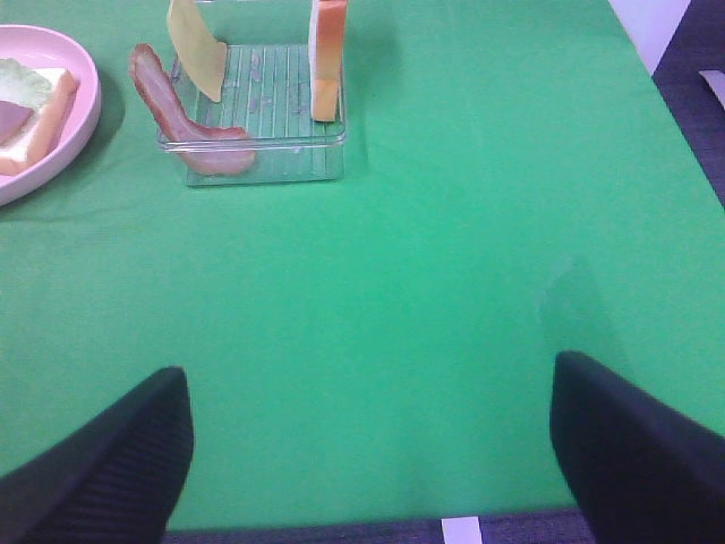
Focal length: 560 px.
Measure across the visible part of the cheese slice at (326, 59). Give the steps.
Real size ≈ 2.4 cm
Opposite edges: (310, 58), (341, 61)
Size in the image = √((341 − 310)² + (61 − 58)²) = 31 px
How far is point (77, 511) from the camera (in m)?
0.075
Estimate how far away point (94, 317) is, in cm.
37.4
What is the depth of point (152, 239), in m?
0.409
